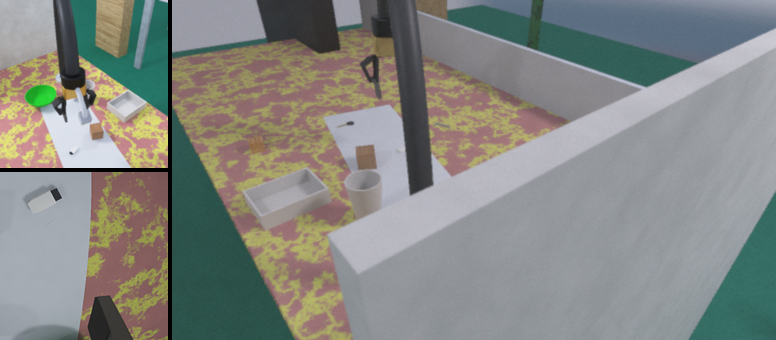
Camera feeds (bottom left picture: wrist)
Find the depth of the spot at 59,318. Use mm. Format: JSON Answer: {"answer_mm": 358}
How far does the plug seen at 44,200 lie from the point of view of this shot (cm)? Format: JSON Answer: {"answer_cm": 23.8}
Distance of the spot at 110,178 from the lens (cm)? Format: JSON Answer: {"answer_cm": 25.3}
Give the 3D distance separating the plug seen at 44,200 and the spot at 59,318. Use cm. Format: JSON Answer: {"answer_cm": 21.6}
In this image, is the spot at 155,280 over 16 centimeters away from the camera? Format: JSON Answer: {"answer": true}
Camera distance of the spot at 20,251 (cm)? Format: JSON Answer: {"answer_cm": 27.3}
